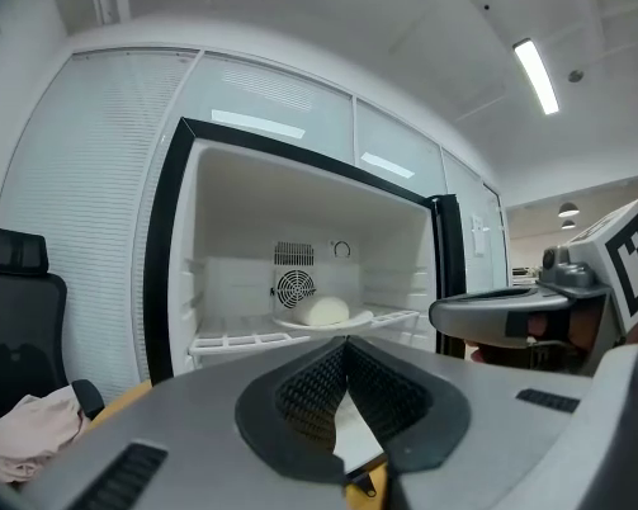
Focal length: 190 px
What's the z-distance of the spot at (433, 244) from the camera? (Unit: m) 0.30
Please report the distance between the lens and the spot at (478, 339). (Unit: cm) 10
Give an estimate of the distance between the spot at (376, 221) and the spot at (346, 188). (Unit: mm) 151
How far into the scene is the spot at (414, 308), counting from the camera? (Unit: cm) 32
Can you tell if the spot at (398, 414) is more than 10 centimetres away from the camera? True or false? false
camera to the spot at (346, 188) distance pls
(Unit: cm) 23
